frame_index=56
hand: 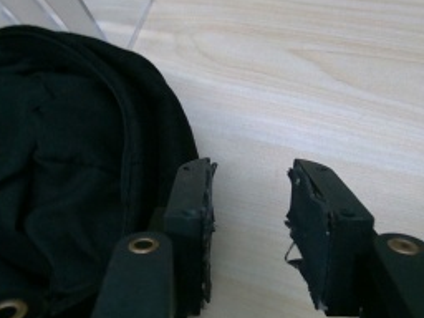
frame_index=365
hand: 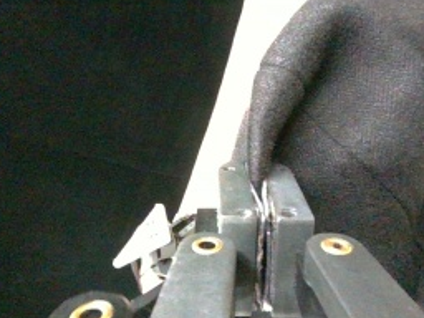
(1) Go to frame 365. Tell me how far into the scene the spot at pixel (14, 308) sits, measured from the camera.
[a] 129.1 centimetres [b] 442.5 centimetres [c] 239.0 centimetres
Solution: a
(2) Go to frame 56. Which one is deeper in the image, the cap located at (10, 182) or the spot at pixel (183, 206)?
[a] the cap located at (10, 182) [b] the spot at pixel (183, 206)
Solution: a
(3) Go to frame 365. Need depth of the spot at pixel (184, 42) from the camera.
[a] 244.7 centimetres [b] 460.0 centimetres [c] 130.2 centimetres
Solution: c
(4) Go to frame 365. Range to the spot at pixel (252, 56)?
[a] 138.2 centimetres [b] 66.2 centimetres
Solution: b
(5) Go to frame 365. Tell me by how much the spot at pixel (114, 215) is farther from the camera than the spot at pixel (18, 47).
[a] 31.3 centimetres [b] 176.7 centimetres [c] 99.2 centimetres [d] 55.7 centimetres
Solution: a
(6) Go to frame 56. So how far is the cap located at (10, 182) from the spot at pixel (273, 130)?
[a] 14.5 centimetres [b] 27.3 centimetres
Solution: a
